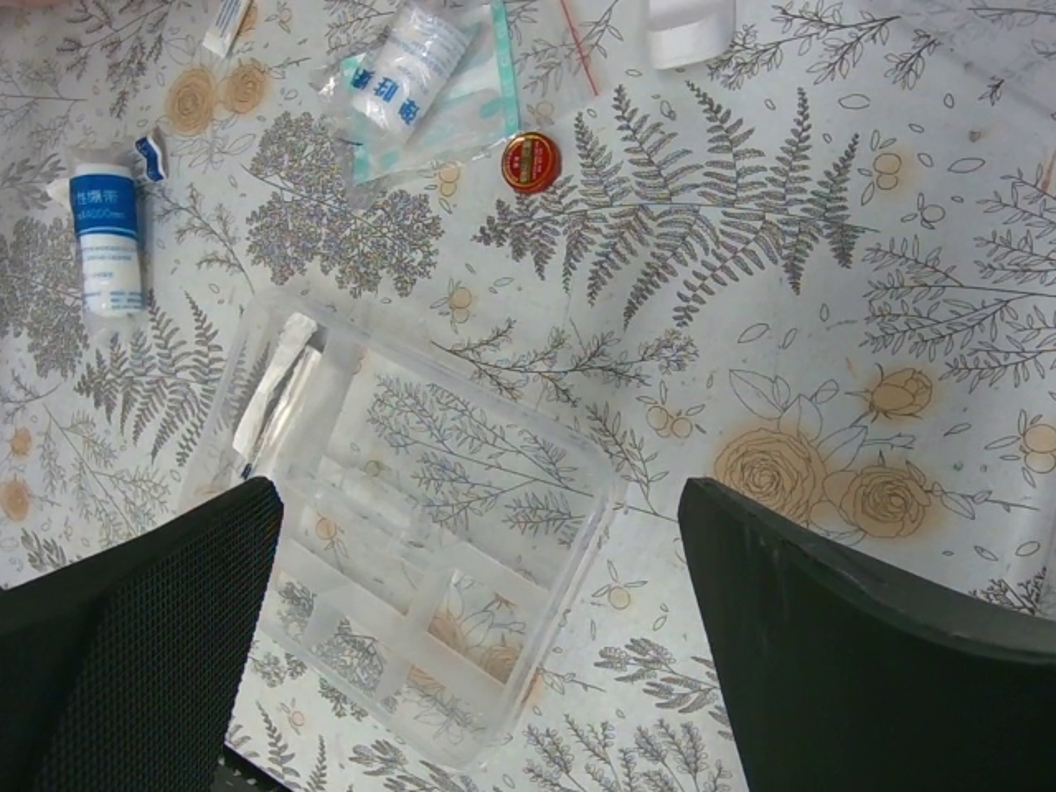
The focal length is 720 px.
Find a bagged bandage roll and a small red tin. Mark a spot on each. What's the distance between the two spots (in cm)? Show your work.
Bagged bandage roll: at (421, 75), depth: about 30.9 cm
Small red tin: at (532, 162), depth: about 31.2 cm
Difference in the image plane: about 6.1 cm
Depth difference = 31.2 - 30.9 = 0.3 cm
Straight-line distance = sqrt(difference in the image plane^2 + depth difference^2) = sqrt(6.1^2 + 0.3^2) = 6.1 cm
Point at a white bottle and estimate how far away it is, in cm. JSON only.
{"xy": [106, 231], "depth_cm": 39.5}
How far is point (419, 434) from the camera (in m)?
0.340
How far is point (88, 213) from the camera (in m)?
0.393
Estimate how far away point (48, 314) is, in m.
0.458
